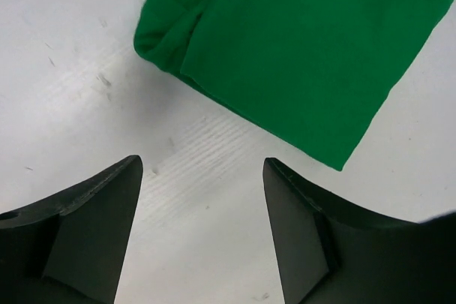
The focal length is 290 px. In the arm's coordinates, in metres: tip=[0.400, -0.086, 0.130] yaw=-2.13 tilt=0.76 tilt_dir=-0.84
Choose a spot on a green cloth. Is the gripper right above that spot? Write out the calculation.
Green cloth: pixel (298, 35)
Where the gripper would land: (174, 128)
Error right in the image ≈ 0.099 m
Error up in the image ≈ 0.078 m
Image right, in the arm's axes = (cos(yaw), sin(yaw)) = (cos(-2.13), sin(-2.13)) = (-0.531, -0.848)
Image up, in the arm's axes = (-sin(yaw), cos(yaw)) = (0.848, -0.531)
Move = error right × image right + error up × image up = 0.099 × (-0.531, -0.848) + 0.078 × (0.848, -0.531) = (0.014, -0.125) m
Goal = tip + move = (0.400, -0.086) + (0.014, -0.125) = (0.414, -0.211) m
Length of the move = √(0.014² + (-0.125)²) = 0.126 m
Lined up (within 0.02 m)? 0.126 ≥ 0.02, so no
